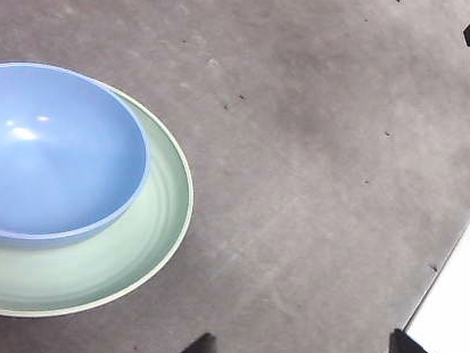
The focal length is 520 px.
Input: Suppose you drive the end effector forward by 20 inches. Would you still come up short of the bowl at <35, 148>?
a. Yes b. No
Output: b
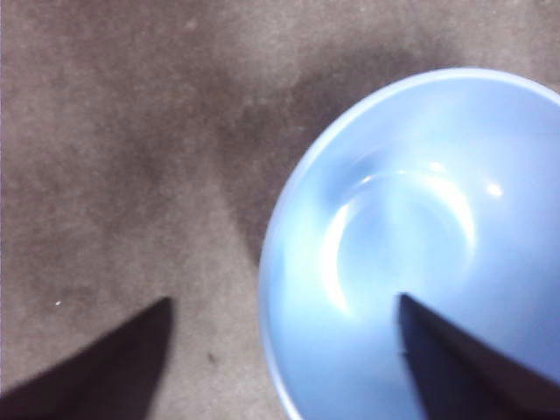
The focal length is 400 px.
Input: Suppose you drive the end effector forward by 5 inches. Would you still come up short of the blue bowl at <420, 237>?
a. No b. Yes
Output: a
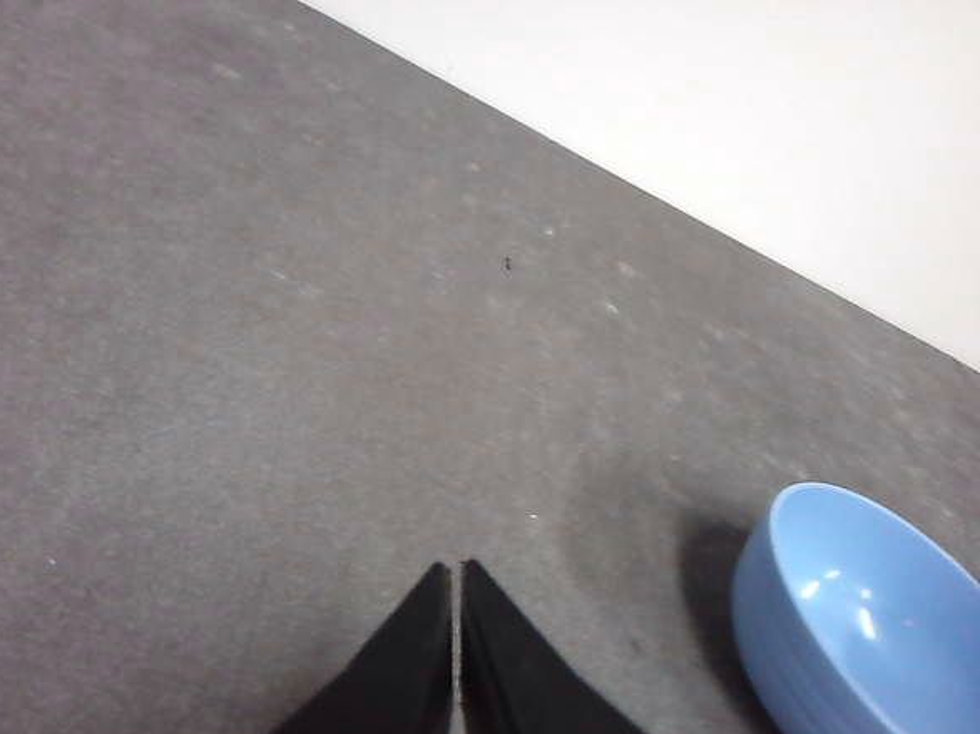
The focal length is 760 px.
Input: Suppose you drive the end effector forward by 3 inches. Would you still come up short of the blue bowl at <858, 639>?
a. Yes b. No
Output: a
